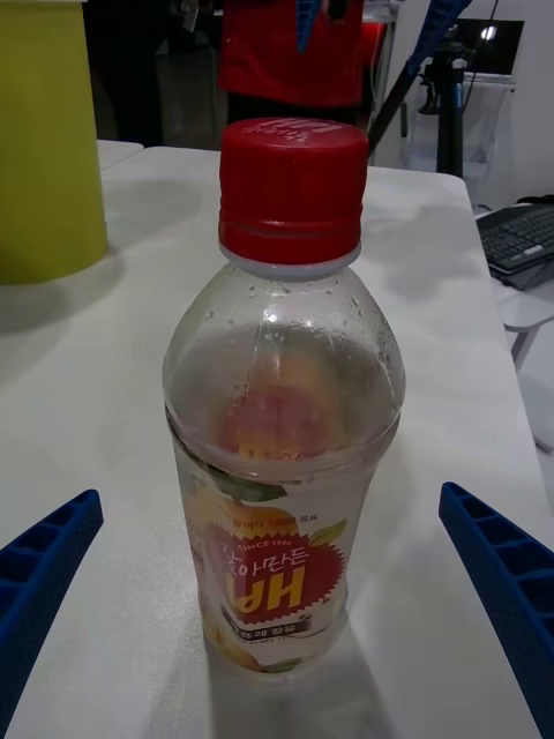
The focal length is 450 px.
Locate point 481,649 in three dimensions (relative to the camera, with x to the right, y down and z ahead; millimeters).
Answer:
(97, 131, 212)

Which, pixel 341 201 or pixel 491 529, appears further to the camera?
pixel 491 529

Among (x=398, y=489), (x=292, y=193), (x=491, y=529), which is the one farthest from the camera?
(x=398, y=489)

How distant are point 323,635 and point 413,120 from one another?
2.480m

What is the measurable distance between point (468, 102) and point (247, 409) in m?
2.539

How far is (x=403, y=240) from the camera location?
56.9 centimetres

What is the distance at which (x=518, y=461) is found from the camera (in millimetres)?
299

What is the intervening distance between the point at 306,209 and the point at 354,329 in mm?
31

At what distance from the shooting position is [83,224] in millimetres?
464

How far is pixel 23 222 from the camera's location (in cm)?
42.0

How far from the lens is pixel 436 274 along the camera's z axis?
50.2 centimetres

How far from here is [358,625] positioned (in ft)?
0.718

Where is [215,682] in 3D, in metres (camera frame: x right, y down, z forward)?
(-0.027, 0.137, 0.198)

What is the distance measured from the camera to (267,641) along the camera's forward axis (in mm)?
177

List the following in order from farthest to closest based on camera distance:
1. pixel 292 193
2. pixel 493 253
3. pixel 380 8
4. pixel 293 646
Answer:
pixel 380 8 → pixel 493 253 → pixel 293 646 → pixel 292 193

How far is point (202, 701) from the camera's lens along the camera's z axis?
0.193 m

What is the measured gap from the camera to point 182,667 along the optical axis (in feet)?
0.664

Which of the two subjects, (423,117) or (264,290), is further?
(423,117)

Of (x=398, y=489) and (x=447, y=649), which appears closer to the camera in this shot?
(x=447, y=649)

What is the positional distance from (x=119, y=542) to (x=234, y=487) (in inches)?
6.48

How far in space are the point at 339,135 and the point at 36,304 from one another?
1.371 ft

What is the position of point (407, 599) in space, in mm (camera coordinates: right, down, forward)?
(67, 116, 229)

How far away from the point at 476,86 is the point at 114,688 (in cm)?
256.4
